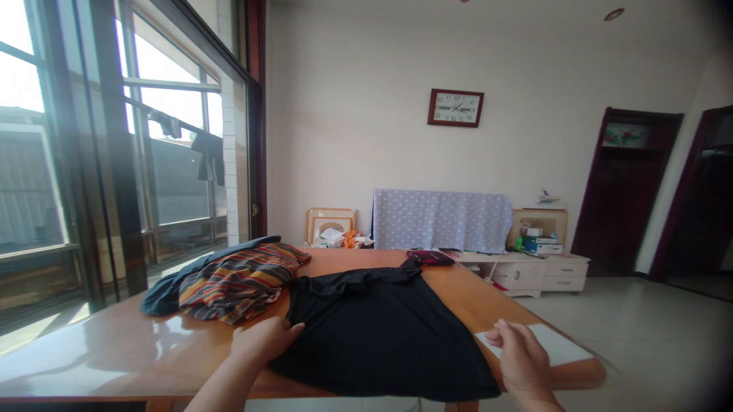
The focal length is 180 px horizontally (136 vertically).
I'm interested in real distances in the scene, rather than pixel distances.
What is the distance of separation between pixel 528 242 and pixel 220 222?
471.0cm

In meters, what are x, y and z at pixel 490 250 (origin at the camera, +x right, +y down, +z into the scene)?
(1.208, 0.514, 1.808)

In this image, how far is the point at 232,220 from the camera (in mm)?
1612

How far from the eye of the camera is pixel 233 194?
5.138 ft

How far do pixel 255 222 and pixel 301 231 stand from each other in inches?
17.97

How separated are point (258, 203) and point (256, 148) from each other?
58.5 cm

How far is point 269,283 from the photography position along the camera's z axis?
0.585m

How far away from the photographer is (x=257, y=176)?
151.0 cm

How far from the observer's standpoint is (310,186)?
1.807m

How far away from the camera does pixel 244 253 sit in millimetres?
662

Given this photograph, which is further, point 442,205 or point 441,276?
point 442,205

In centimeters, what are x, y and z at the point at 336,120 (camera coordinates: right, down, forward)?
(-28.9, -110.9, 166.9)

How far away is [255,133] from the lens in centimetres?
143.5

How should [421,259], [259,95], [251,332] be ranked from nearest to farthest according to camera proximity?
[251,332]
[421,259]
[259,95]

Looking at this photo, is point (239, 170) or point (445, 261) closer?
point (445, 261)

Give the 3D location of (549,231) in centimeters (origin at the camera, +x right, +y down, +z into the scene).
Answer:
(219.5, 32.1, 221.4)

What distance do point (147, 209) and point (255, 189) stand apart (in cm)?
212.6

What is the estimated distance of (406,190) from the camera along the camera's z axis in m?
1.623

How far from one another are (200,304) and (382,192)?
4.471 ft

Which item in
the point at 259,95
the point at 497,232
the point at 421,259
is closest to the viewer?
the point at 421,259

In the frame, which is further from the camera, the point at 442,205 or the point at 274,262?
the point at 442,205

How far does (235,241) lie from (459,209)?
212.7cm

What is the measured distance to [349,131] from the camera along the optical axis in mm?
1702
